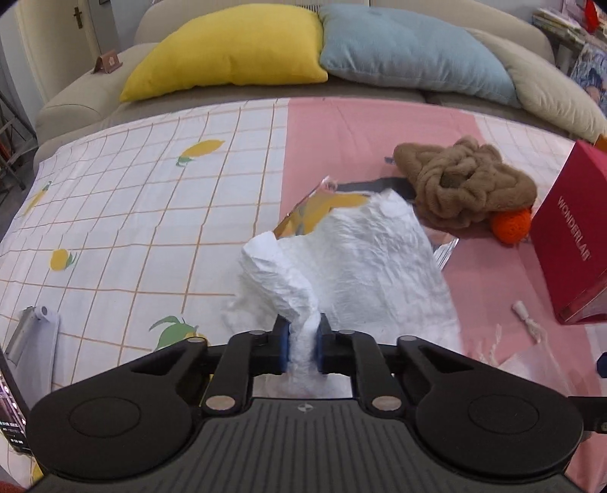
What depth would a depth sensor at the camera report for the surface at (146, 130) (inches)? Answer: 14.8 inches.
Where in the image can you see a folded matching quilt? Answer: I can't spot any folded matching quilt.
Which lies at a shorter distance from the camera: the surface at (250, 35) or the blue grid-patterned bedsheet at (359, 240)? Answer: I don't see the blue grid-patterned bedsheet anywhere in the frame.
